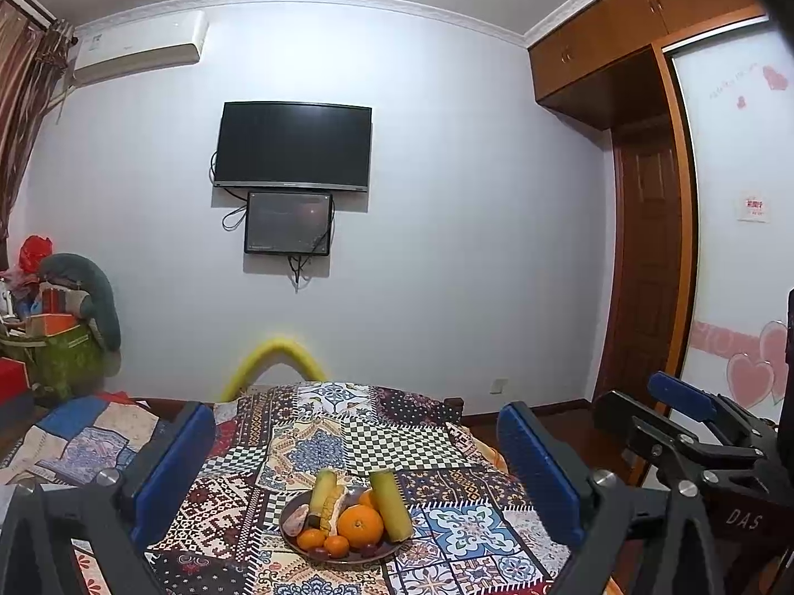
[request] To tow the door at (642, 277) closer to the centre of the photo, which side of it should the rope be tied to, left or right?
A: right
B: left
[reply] B
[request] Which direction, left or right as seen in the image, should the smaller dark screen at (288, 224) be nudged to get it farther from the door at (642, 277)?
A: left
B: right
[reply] A
